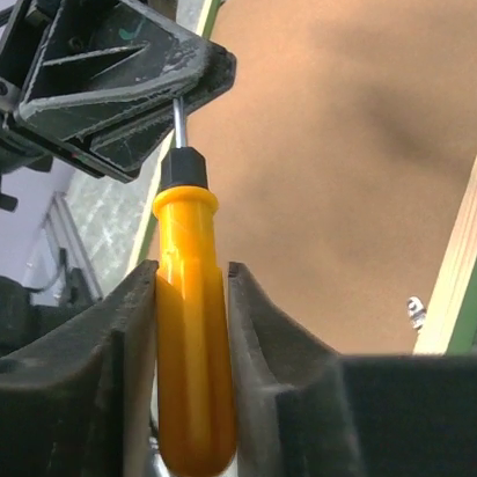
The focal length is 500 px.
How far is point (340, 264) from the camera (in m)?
0.297
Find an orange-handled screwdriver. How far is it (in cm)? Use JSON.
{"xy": [195, 386], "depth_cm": 11.0}
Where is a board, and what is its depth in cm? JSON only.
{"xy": [396, 32], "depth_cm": 30.2}
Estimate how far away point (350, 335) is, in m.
0.281
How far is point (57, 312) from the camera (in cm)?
57.1
